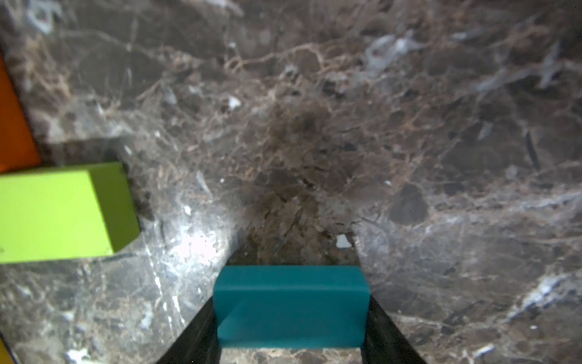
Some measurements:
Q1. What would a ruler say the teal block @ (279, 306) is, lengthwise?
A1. I'd guess 2.4 inches.

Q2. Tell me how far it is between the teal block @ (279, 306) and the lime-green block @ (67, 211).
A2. Estimated: 3.2 inches.

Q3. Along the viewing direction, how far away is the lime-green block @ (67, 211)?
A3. The depth is 2.8 inches.

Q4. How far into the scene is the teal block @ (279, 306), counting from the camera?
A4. Its depth is about 3.1 inches.

